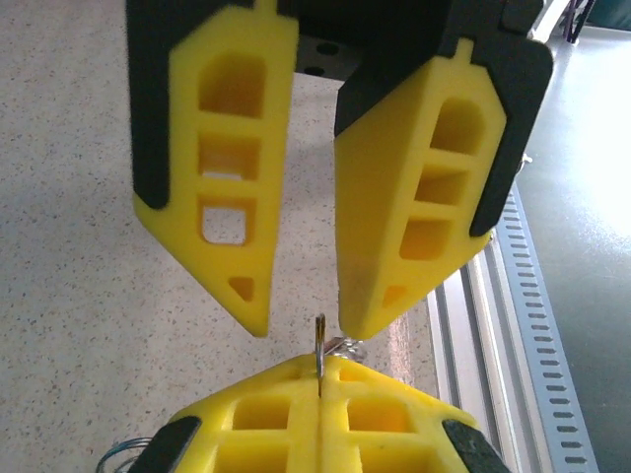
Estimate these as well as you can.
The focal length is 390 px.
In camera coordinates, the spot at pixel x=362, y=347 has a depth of 34 centimetres.
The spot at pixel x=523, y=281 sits 39 centimetres from the camera.
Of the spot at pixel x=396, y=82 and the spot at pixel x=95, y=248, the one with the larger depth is the spot at pixel x=95, y=248.
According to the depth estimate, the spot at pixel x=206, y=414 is 6 centimetres from the camera.
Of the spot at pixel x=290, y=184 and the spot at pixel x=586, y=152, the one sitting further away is the spot at pixel x=586, y=152.
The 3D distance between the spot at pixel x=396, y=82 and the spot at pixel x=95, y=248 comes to 35 centimetres.
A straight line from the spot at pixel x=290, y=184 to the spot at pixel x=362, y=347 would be 18 centimetres long.
